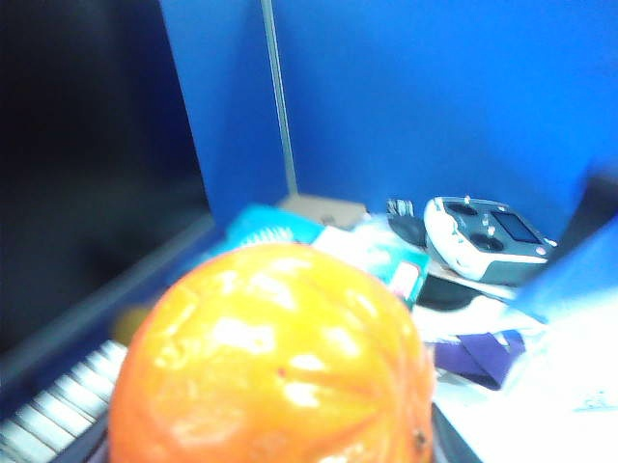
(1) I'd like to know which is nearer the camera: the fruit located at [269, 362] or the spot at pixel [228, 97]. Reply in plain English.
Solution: the fruit located at [269, 362]
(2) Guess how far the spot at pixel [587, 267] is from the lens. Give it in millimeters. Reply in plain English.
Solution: The spot at pixel [587, 267] sits about 183 mm away.
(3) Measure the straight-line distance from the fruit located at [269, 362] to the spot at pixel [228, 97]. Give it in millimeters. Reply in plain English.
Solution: Best guess: 649 mm.
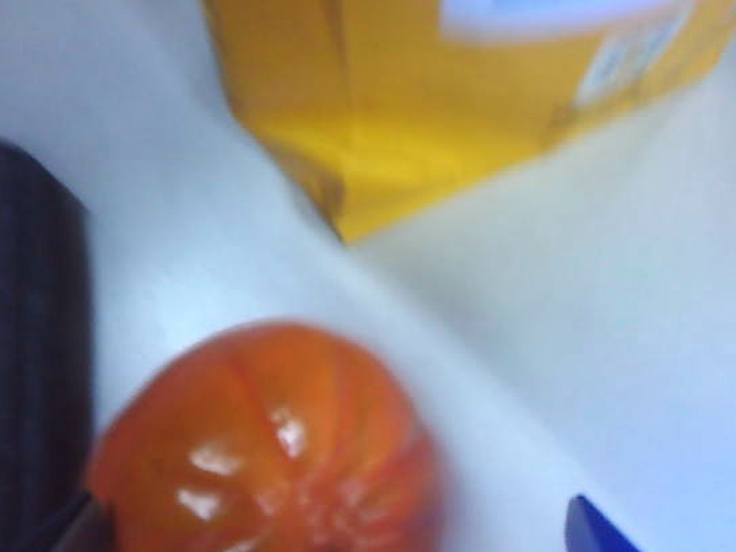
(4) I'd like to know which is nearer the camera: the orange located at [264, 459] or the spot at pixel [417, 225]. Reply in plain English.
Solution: the orange located at [264, 459]
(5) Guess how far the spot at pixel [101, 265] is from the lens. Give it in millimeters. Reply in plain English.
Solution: The spot at pixel [101, 265] sits about 194 mm away.
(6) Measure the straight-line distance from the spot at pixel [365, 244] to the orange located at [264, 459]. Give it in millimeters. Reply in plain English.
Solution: Best guess: 96 mm.
